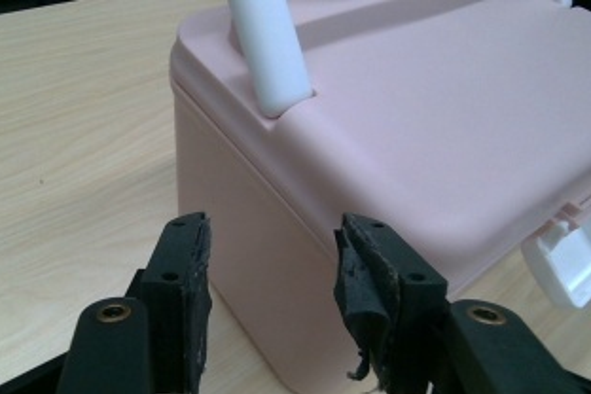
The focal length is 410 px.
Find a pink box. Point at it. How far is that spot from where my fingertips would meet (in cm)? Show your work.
Where the fingertips would meet: pixel (273, 254), depth: about 11.4 cm
Pink box: pixel (468, 118), depth: about 15.6 cm
Forward = object depth - fingertip depth = 15.6 - 11.4 = 4.2 cm
Right of the fingertips: about 7.8 cm
Down from the fingertips: about -4.9 cm
Distance = sqrt(forward^2 + right^2 + down^2) = sqrt(4.2^2 + 7.8^2 + (-4.9)^2) = 10.1 cm
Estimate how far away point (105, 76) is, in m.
0.395
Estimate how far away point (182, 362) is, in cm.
7.8
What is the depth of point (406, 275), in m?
0.075
